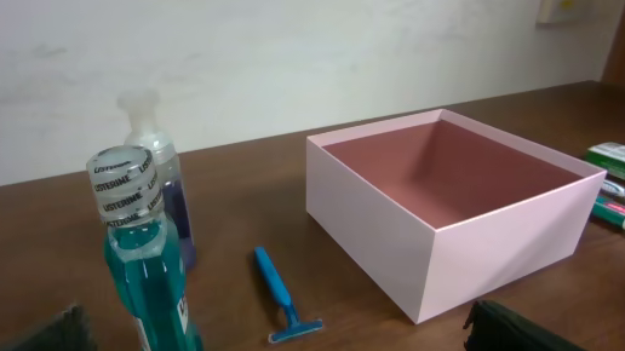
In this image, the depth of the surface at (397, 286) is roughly 33 cm.
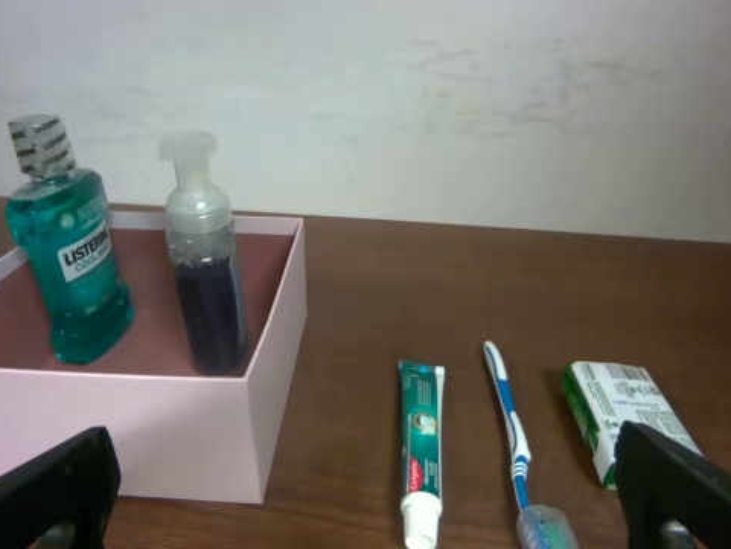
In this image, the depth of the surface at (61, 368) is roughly 36 cm.
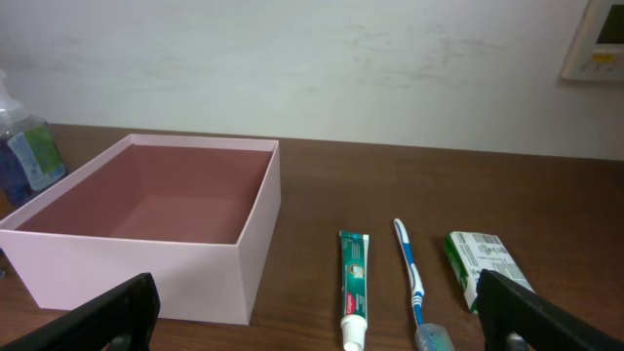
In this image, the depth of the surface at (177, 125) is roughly 66 cm.
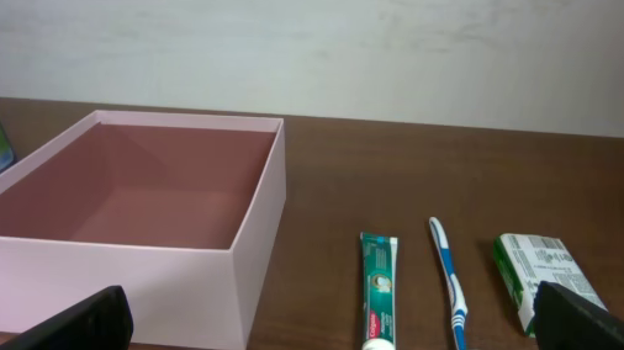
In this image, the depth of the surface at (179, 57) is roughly 62 cm.
